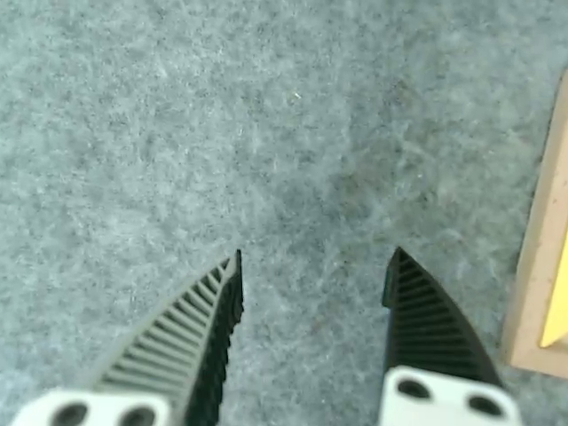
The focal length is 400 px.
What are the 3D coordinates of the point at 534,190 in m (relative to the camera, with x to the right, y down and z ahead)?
(0.100, -0.007, 0.156)

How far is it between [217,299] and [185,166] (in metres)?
0.066

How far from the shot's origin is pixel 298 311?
15.4cm

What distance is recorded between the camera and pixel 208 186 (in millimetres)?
153

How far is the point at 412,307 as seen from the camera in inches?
3.91

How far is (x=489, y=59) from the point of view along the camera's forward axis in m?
0.154

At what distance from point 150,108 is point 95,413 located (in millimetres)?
111

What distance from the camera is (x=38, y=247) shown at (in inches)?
5.99

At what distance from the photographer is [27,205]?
0.152 metres

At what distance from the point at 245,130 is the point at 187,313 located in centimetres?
7.8

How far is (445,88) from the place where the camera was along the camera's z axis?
15.4cm

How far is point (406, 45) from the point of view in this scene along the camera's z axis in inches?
6.01

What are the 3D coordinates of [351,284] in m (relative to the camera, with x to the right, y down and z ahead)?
(0.030, 0.029, 0.154)

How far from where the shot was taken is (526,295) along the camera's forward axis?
5.87 inches

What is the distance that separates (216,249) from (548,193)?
4.89 inches

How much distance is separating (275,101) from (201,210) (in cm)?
5.0

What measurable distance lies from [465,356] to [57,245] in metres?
0.140

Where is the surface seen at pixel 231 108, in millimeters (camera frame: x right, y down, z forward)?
(-16, -38, 152)
